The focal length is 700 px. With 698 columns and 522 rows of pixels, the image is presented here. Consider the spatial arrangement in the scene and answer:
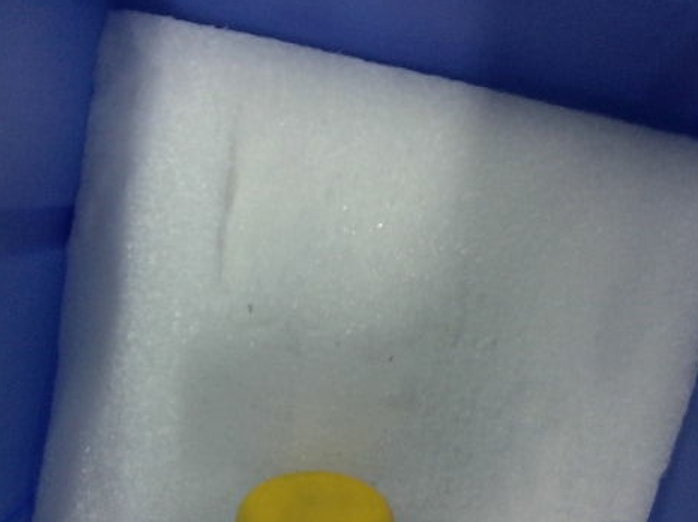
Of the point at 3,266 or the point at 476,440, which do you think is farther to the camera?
the point at 476,440

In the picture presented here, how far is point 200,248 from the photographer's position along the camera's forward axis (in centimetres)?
18.3

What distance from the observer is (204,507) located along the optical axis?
188 mm

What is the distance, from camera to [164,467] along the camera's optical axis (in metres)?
0.186

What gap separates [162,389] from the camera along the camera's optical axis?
18.5 cm

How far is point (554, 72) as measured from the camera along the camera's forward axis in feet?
0.573

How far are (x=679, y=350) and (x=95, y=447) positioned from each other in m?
0.160

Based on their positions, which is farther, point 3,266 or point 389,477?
point 389,477

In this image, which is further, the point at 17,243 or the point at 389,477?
the point at 389,477

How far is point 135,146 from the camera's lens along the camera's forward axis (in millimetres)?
181

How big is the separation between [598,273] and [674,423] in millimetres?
47

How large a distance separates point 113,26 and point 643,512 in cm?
19.3

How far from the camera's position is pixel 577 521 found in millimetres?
192

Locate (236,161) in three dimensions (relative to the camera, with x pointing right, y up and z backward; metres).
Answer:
(-0.029, 0.026, -0.182)

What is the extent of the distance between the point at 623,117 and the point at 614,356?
63 millimetres

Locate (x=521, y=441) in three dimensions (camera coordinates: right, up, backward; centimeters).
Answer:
(4.7, -5.0, -19.0)

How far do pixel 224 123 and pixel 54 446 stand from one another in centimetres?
9.9

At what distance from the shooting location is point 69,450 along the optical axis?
0.185 meters

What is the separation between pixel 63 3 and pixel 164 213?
0.054m

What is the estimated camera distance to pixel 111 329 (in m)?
0.184

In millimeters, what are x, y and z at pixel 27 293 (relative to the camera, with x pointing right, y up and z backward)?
(-77, -8, -165)
